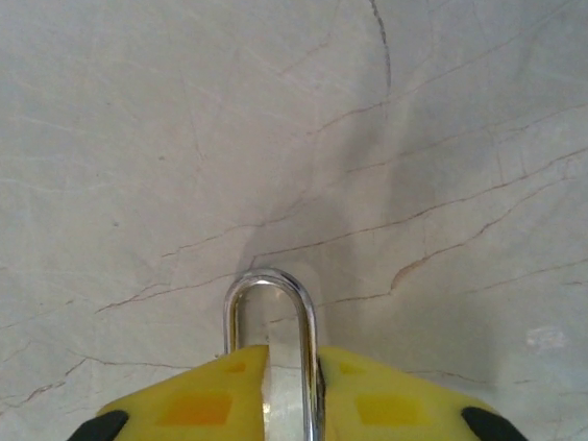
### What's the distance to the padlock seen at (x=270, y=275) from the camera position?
The distance between the lens and the padlock seen at (x=270, y=275) is 10.3 cm.

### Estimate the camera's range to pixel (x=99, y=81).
From the lens, pixel (x=99, y=81) is about 10.4 cm away.

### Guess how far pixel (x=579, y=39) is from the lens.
The range from the camera to pixel (x=579, y=39) is 8.3 cm.

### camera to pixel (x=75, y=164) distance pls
Looking through the camera, pixel (x=75, y=164) is about 11.0 cm away.

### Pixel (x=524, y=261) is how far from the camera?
Pixel (x=524, y=261) appears at a camera distance of 9.2 cm.

